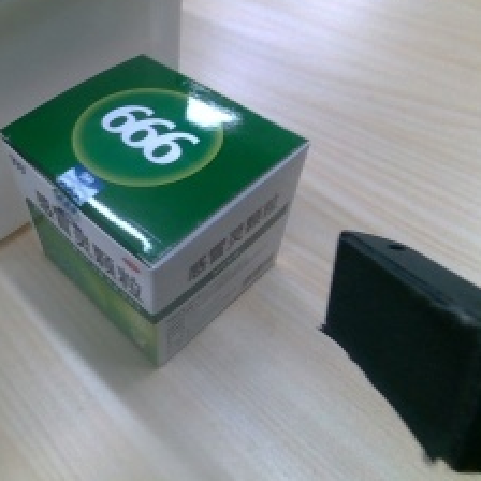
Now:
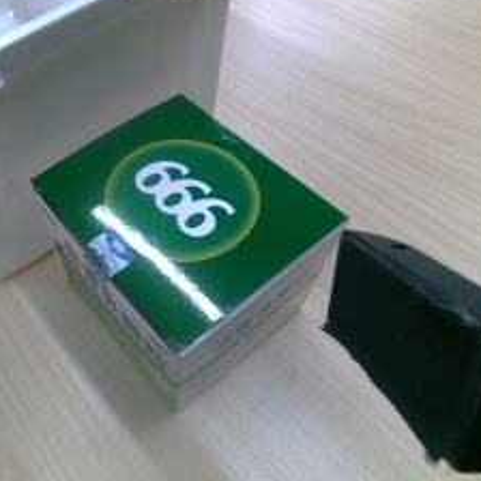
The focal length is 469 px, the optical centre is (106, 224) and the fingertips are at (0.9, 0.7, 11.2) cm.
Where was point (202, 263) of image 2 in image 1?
[169, 185]
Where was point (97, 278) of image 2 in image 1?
[68, 214]
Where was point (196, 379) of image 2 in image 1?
[174, 314]
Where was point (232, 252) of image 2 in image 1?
[199, 173]
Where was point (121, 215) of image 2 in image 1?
[88, 152]
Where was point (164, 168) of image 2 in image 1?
[129, 111]
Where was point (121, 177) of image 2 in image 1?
[87, 121]
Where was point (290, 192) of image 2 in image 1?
[251, 123]
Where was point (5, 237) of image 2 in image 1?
out of view
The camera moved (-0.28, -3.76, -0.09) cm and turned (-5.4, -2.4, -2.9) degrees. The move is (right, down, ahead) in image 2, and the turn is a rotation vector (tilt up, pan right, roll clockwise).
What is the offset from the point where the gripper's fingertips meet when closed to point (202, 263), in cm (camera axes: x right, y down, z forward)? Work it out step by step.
In image 1: (169, 185)
Lens distortion: small
With the camera's turn undone = (169, 185) rotated by (5.4, 2.4, 2.9) degrees = (193, 143)
Shift in y = 143 - 263 = -120 px
Pixels from centre = 143 - 224 = -81 px
Depth = (focal length * move down - pixels from centre * move ahead) / shift = (469 * (-3.76) - (-81) * (-0.09)) / (-120) = (-1763.44 - 7.29) / (-120) = -1770.73 / (-120) = 14.8 cm
Right of the camera = (x - centre x) * depth / focal length = (202 - 106) * 14.8 / 469 = 3.0 cm
Down from the camera = (y - centre y) * depth / focal length = (263 - 224) * 14.8 / 469 = 1.2 cm
From the fingertips = (right, down, depth) - fingertips = (3.0, 1.2, 14.8) - (0.9, 0.7, 11.2) = (2.1, 0.5, 3.6) cm
Between the fingers? no
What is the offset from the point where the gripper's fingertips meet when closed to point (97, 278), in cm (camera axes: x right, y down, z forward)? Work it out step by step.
In image 1: (68, 214)
Lens distortion: small
With the camera's turn undone = (68, 214) rotated by (5.4, 2.4, 2.9) degrees = (89, 168)
Shift in y = 168 - 278 = -110 px
Pixels from centre = 168 - 224 = -56 px
Depth = (focal length * move down - pixels from centre * move ahead) / shift = (469 * (-3.76) - (-56) * (-0.09)) / (-110) = (-1763.44 - 5.04) / (-110) = -1768.48 / (-110) = 16.1 cm
Right of the camera = (x - centre x) * depth / focal length = (97 - 106) * 16.1 / 469 = -0.3 cm
Down from the camera = (y - centre y) * depth / focal length = (278 - 224) * 16.1 / 469 = 1.9 cm
From the fingertips = (right, down, depth) - fingertips = (-0.3, 1.9, 16.1) - (0.9, 0.7, 11.2) = (-1.2, 1.2, 4.9) cm
Between the fingers? no
